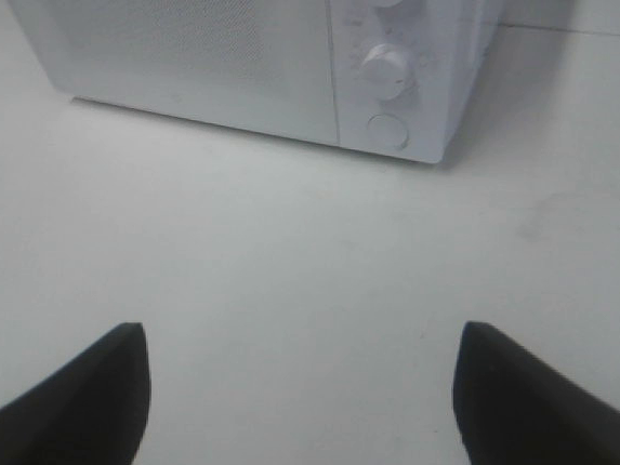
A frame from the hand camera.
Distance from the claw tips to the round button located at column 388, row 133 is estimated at 36 cm.
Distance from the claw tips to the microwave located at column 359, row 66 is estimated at 34 cm.
